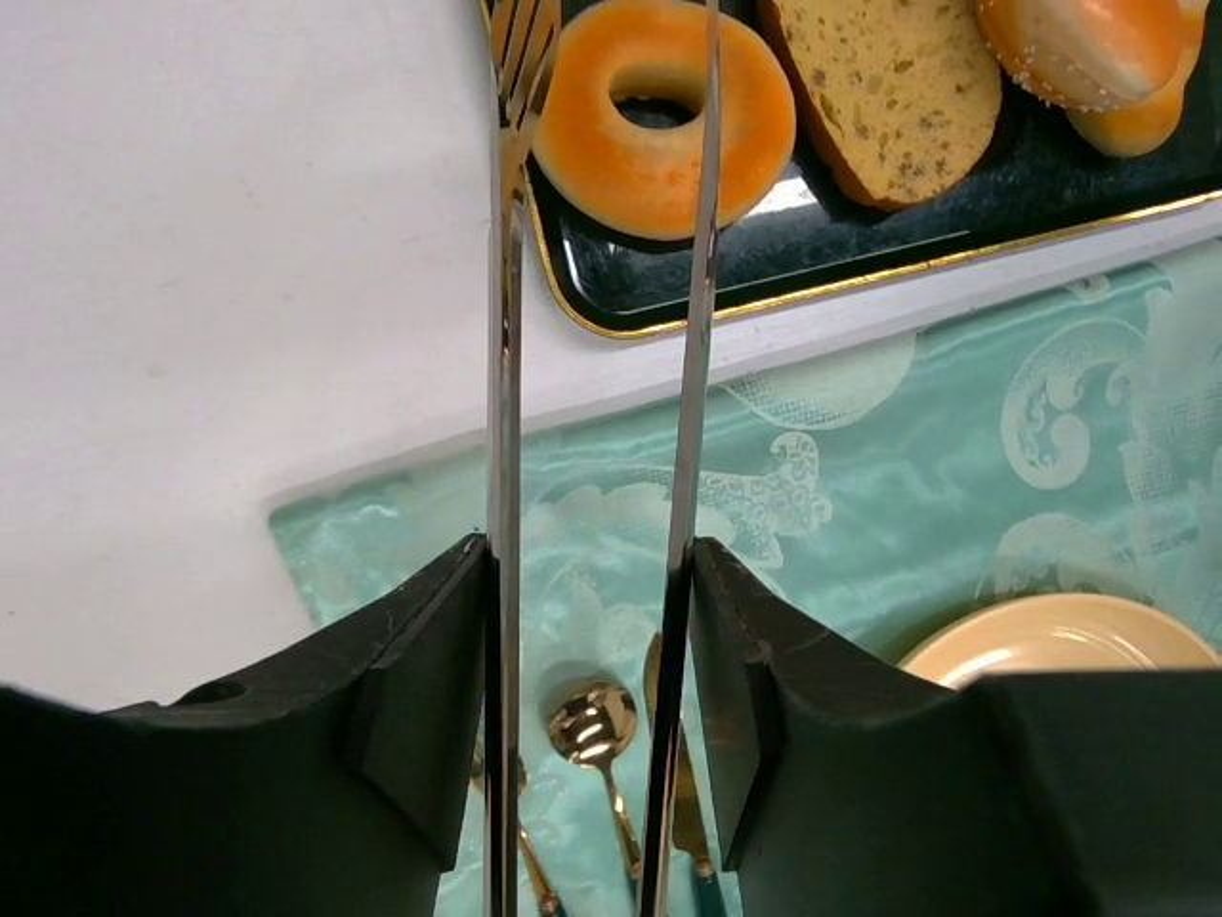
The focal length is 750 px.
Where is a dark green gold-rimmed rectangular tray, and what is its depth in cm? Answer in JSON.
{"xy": [1041, 186], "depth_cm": 31.2}
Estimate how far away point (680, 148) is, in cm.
26.2
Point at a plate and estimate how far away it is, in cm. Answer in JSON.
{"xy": [1075, 629], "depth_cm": 32.9}
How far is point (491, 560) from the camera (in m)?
0.145
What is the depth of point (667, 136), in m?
0.263
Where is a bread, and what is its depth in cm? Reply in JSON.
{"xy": [1093, 56], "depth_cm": 24.4}
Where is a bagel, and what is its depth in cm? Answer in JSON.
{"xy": [631, 176], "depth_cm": 26.4}
